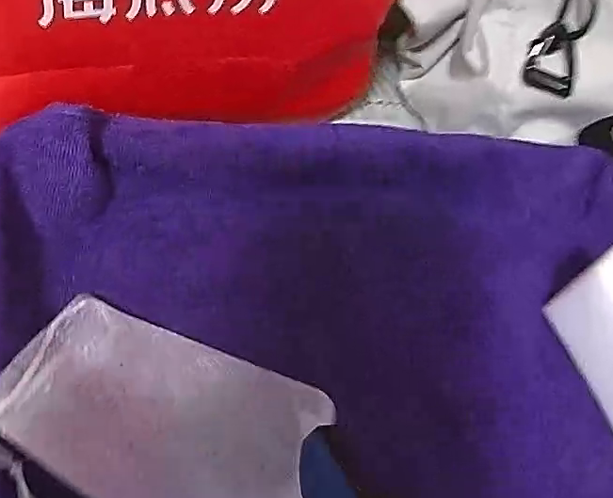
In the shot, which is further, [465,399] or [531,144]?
[531,144]

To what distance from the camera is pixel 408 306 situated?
259 millimetres

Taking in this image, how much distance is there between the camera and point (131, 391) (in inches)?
7.11

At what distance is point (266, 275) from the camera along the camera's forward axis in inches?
9.60

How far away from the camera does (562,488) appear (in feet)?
0.762

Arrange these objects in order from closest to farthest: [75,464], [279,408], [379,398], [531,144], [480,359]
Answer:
[75,464] → [279,408] → [379,398] → [480,359] → [531,144]

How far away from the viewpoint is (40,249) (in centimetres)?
20.7

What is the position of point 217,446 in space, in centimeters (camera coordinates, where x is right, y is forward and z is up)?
(-2.8, 18.5, -6.6)

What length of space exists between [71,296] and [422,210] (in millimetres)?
173

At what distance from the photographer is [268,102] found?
0.884 ft

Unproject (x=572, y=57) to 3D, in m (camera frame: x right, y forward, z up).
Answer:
(0.149, 0.277, 0.100)

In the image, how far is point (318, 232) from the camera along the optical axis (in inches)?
10.42

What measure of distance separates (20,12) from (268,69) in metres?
0.111

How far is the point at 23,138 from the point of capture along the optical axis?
0.652ft

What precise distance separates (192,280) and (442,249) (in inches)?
4.93

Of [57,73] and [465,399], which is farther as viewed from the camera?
[465,399]

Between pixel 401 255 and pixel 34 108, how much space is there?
0.178m

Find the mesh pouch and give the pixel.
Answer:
(148,439)
